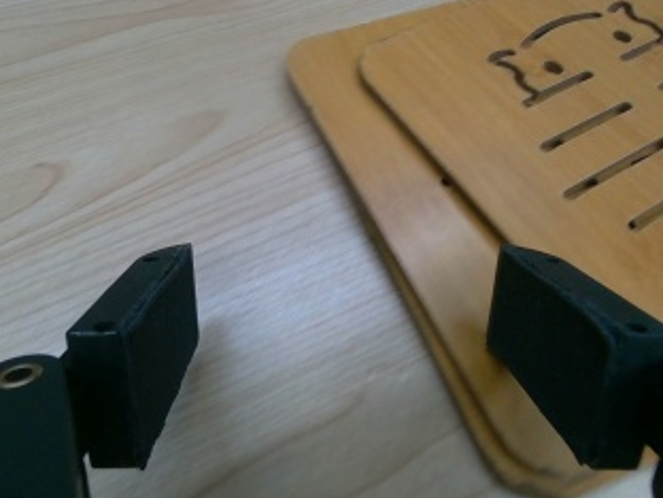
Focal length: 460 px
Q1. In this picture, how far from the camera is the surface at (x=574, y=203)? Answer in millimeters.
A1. around 116 millimeters

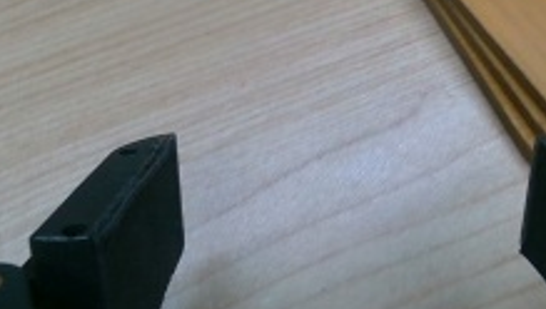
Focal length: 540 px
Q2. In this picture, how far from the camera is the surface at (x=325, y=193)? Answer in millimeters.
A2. around 127 millimeters

